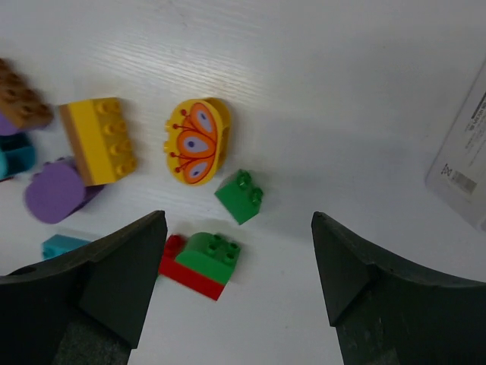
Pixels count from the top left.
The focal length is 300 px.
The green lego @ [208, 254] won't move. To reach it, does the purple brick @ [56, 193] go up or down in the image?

Down

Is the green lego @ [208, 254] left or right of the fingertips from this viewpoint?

Left

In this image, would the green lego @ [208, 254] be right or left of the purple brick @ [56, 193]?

Right

